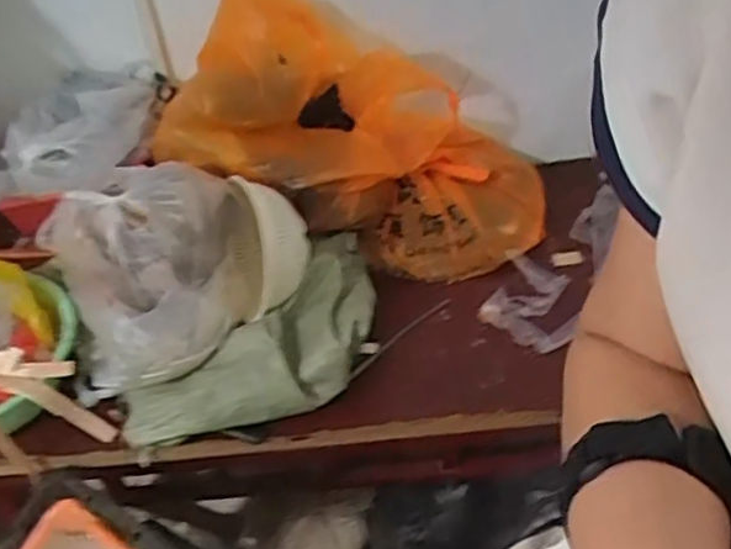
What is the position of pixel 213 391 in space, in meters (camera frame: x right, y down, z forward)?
(-0.220, 0.170, 1.146)

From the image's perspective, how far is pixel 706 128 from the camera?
0.835 ft

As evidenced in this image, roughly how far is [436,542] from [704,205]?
125.5cm

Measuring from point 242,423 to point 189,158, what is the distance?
0.435 meters

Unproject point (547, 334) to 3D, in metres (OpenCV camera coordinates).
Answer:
(0.284, 0.094, 1.245)

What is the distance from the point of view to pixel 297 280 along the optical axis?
1.234m

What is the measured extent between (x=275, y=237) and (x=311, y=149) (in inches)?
7.17

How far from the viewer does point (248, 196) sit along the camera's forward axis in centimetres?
122.0

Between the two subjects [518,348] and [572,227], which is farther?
[572,227]

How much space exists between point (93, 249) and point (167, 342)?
0.169 metres

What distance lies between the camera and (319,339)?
1.146 metres

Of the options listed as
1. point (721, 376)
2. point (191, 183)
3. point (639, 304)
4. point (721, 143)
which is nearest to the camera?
point (721, 143)

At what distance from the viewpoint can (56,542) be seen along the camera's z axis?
1.146m

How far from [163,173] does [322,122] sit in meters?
0.345

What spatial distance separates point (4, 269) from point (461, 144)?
31.85 inches

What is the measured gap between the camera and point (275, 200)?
1.221m

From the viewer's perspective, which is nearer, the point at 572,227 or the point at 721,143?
the point at 721,143

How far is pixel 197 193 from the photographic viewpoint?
45.40 inches

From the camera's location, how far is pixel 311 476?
4.274 ft

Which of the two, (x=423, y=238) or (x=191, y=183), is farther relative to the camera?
(x=423, y=238)

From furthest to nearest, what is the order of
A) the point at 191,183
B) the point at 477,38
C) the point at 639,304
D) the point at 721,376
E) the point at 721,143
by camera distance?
the point at 477,38 → the point at 191,183 → the point at 639,304 → the point at 721,376 → the point at 721,143

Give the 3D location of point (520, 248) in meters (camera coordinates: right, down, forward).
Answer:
(0.268, -0.045, 1.374)

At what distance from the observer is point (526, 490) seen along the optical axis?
54.13 inches
